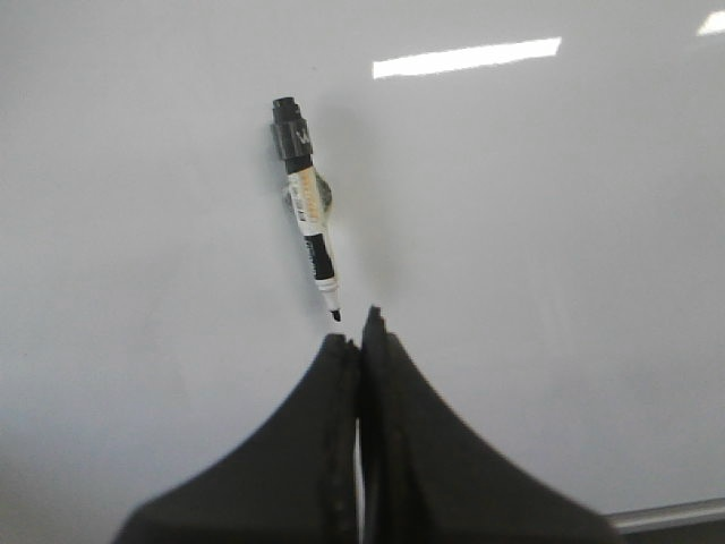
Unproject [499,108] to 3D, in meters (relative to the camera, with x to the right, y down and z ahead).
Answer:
(0.084, -0.086, 0.345)

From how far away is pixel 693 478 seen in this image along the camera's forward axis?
0.416 metres

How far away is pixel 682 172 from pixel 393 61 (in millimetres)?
199

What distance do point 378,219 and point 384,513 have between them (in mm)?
284

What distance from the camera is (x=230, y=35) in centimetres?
32.8

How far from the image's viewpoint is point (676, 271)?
376 mm

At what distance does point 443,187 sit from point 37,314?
27.4cm

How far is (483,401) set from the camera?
39.2 cm

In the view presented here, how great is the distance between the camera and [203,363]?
376 mm

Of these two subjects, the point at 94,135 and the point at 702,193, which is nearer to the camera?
the point at 94,135

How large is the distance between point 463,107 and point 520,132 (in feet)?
0.130

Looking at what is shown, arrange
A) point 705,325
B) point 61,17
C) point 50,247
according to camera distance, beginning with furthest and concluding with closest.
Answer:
point 705,325 → point 50,247 → point 61,17

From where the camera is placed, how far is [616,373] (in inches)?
15.44

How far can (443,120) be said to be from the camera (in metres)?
0.345

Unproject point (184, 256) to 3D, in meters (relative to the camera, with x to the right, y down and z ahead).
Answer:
(-0.115, 0.006, 0.358)

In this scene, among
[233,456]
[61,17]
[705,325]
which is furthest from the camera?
[705,325]

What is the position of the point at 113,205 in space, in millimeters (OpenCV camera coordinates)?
(-156, -26, 349)

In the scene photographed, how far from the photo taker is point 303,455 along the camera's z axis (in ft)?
0.234

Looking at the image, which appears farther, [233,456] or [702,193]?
[702,193]

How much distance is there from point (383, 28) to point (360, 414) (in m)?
0.271

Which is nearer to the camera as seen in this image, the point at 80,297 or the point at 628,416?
the point at 80,297

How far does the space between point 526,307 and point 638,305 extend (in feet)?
0.253

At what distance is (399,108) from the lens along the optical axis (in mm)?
342
